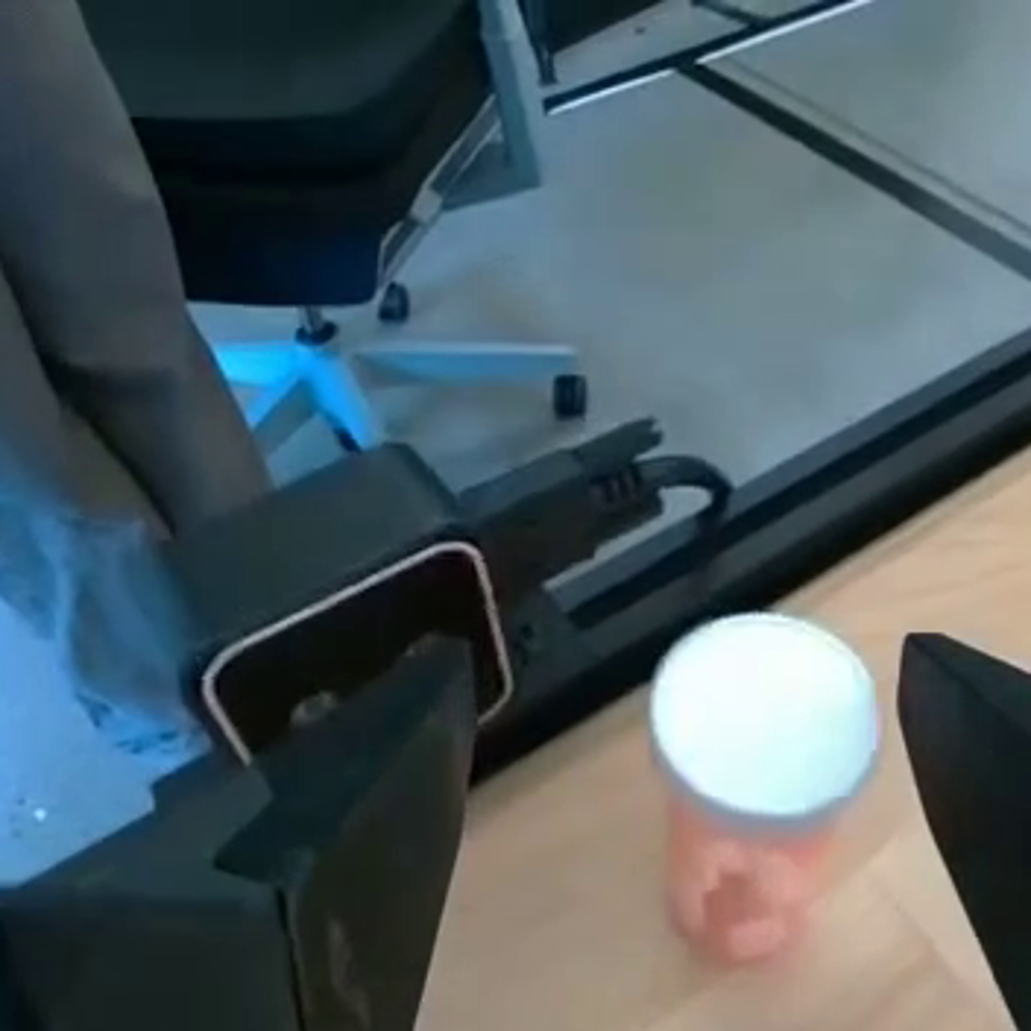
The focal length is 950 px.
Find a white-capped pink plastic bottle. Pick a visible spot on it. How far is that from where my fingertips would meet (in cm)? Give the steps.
Where the fingertips would meet: pixel (704, 681), depth ≈ 10.9 cm
White-capped pink plastic bottle: pixel (757, 783), depth ≈ 10.6 cm
Ahead = object depth − fingertip depth = 10.6 − 10.9 = -0.3 cm
Right of the fingertips ≈ 0.6 cm
Down from the fingertips ≈ 1.1 cm
Straight-line distance = √(ahead² + right² + down²) = √((-0.3)² + 0.6² + 1.1²) = 1.3 cm
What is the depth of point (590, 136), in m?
1.987
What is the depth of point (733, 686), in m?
0.111
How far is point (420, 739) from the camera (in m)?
0.081
